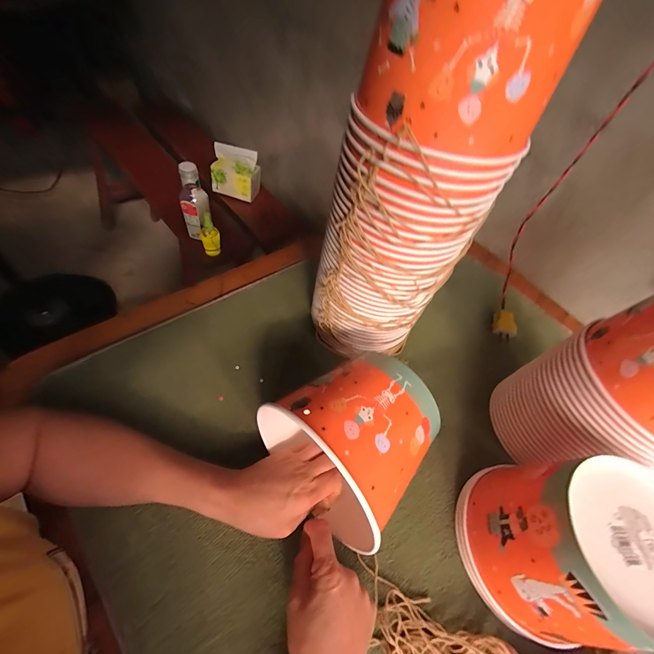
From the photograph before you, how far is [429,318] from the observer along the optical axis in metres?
0.522

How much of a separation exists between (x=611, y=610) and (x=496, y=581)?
4.02 inches

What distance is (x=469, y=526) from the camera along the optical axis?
339 millimetres

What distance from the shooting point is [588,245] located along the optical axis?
1.858 ft

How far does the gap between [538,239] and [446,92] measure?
54.3 centimetres

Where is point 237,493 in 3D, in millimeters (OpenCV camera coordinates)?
(-90, 167, 303)

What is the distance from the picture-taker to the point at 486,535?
316 millimetres

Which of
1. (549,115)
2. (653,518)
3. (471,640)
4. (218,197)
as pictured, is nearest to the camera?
(653,518)

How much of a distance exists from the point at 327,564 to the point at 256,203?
1.031 meters

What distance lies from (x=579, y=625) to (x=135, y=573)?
0.392m

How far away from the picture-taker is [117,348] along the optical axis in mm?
417

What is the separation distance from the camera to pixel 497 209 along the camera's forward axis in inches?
24.82

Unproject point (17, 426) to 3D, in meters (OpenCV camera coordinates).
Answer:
(-0.286, 0.092, 0.281)

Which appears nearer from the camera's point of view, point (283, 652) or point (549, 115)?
point (283, 652)

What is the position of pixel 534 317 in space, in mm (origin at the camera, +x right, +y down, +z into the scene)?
(399, -19, 584)

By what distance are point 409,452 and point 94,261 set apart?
173.0 cm

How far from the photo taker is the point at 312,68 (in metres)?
1.124

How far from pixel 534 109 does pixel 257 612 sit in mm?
489

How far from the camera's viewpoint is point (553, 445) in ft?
1.131

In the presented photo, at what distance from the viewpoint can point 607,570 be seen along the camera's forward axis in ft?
0.760

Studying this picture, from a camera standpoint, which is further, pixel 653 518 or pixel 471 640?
pixel 471 640

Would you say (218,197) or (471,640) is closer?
(471,640)

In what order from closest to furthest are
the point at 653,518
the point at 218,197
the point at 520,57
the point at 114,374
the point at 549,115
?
the point at 520,57 < the point at 653,518 < the point at 114,374 < the point at 549,115 < the point at 218,197
